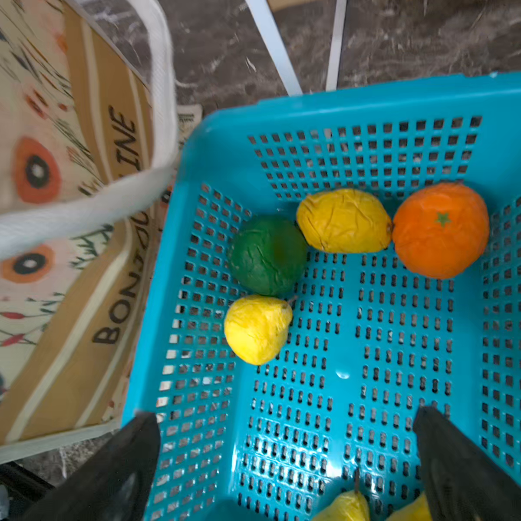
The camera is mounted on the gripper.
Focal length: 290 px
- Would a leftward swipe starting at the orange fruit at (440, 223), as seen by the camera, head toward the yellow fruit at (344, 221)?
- yes
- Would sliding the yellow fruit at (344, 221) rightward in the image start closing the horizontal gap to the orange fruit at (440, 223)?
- yes
